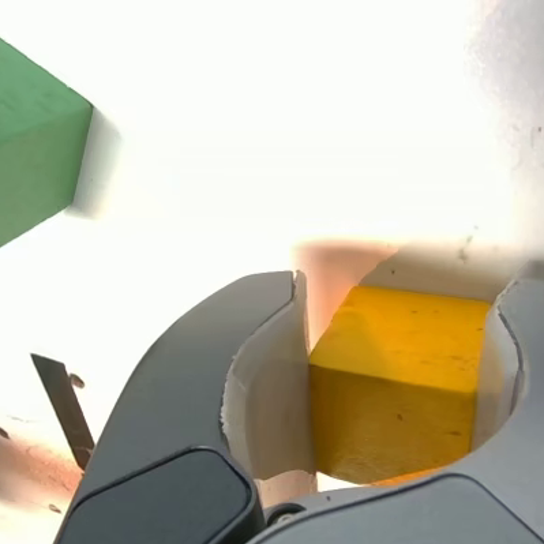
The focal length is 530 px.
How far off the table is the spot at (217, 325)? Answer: 61 mm
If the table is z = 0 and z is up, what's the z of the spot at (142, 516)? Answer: 99 mm
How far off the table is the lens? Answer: 126 mm
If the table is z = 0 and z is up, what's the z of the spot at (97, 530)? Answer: 102 mm
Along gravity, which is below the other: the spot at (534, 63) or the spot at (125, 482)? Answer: The spot at (534, 63)
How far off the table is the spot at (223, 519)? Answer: 96 mm
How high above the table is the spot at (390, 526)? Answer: 92 mm
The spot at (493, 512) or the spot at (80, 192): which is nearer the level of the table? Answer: The spot at (80, 192)
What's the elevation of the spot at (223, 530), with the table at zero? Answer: 97 mm
